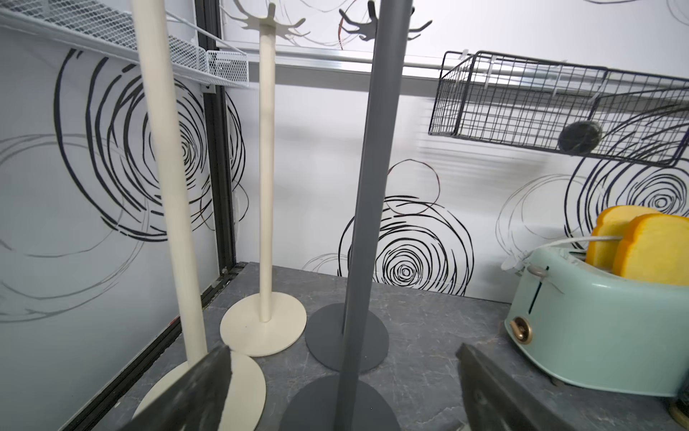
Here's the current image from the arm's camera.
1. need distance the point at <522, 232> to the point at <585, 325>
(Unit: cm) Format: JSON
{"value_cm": 24.3}
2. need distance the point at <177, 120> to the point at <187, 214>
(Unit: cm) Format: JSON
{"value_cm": 7.3}
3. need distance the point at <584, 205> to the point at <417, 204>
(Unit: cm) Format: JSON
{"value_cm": 33.3}
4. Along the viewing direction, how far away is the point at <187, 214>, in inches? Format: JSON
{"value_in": 8.4}
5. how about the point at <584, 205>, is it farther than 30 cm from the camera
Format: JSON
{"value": true}
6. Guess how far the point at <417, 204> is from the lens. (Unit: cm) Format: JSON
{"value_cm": 53.5}
